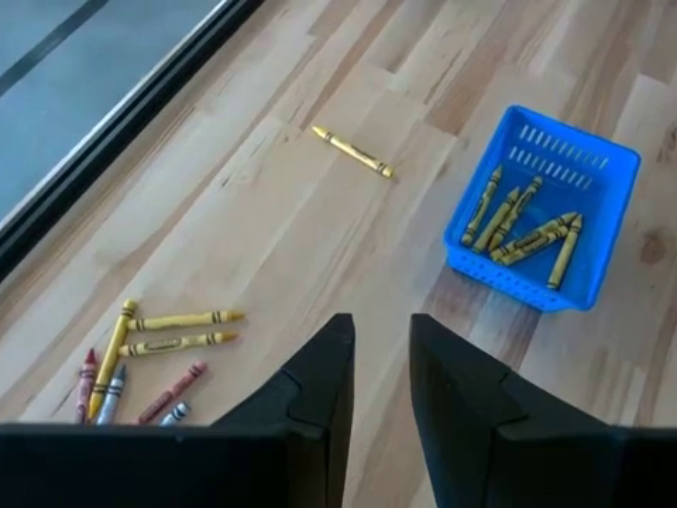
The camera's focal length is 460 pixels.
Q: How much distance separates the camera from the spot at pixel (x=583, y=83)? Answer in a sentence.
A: The z-distance from the camera to the spot at pixel (x=583, y=83) is 0.476 m.
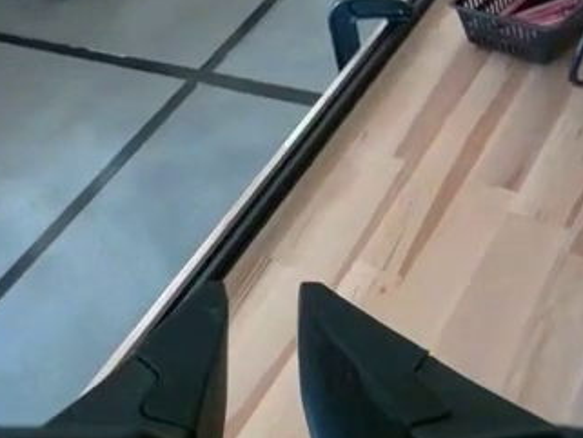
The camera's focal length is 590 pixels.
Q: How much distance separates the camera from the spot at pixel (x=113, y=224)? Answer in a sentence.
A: The z-distance from the camera to the spot at pixel (x=113, y=224) is 1.940 m.
